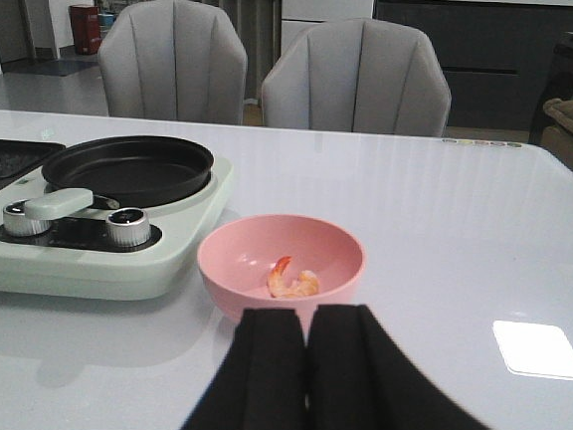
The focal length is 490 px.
What's the depth to the spot at 471,374? Give it in centimetres. Roughly is fine. Tell me briefly. Answer: The camera is 36 centimetres from the spot at 471,374.
Taking 30 centimetres as the threshold, is the spot at 216,187 beyond it from the camera? Yes or no? Answer: yes
I need to know which of the spot at 160,80 and the spot at 70,352 is farther from the camera. Tell me briefly. Answer: The spot at 160,80 is the farther one.
How much distance lies between the spot at 160,80 and the spot at 566,225, point to point? Give it in centimetres. Roughly is fine. Tell me briefly. Answer: I'd say 148 centimetres.
depth of the spot at 215,82
Give it in centimetres. Roughly is fine. Tell me briefly. Answer: Its depth is about 171 centimetres.
Camera distance of the spot at 363,77? Give it in centimetres. Roughly is fine. Tell me briefly. Answer: Estimated at 130 centimetres.
Is the spot at 566,225 in excess of 90 centimetres from the lens? Yes or no? Answer: no
